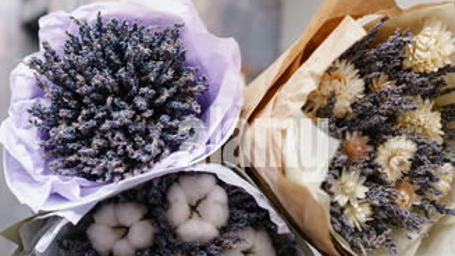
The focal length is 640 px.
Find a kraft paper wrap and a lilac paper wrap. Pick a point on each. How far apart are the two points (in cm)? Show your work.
Kraft paper wrap: at (290, 92), depth ≈ 55.8 cm
Lilac paper wrap: at (146, 13), depth ≈ 59.0 cm
Gap across the image ≈ 15.1 cm
Depth gap = 59.0 - 55.8 = 3.2 cm
Straight-line distance = √(gap across the image² + depth gap²) = √(15.1² + 3.2²) = 15.4 cm
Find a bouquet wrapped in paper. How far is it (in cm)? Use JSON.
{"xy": [376, 138], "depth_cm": 59.2}
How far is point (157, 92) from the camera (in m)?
0.560
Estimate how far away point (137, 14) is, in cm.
59.1
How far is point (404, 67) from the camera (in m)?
0.595
